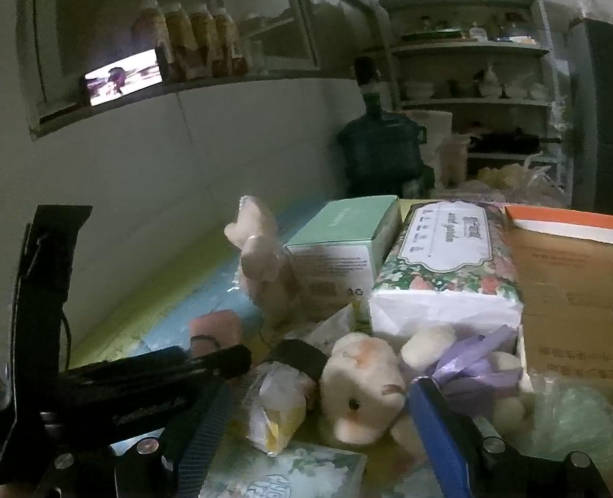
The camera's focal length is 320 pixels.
**How much distance separates the camera from the point at (151, 122)?
1: 437.7 cm 2: 91.6 cm 3: 200.2 cm 4: 41.9 cm**
4

**Could you figure out which of the green box at (341, 246) and the floral tissue pack at (448, 251) is farther away?
1: the green box 2: the floral tissue pack**
1

**What's the z-distance of the white plush bunny at (364, 394) from the camera?
1: 21.4 cm 2: 12.6 cm**
2

**Order the point at (349, 288) and the point at (461, 97) by distance to the camera: which is closest?
1: the point at (349, 288) 2: the point at (461, 97)**
1

**Relative to the camera, is the point at (215, 117) nearer than the point at (254, 240)?
1: No 2: Yes**
1

